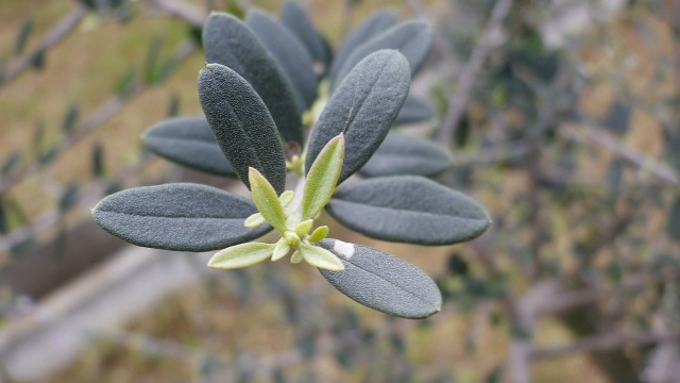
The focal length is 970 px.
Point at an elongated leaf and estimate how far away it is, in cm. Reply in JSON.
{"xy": [177, 217], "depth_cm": 21.4}
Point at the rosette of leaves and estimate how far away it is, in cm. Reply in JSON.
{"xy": [322, 171], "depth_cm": 21.5}
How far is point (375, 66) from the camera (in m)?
0.22
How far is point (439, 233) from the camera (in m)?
0.23
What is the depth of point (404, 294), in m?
0.21
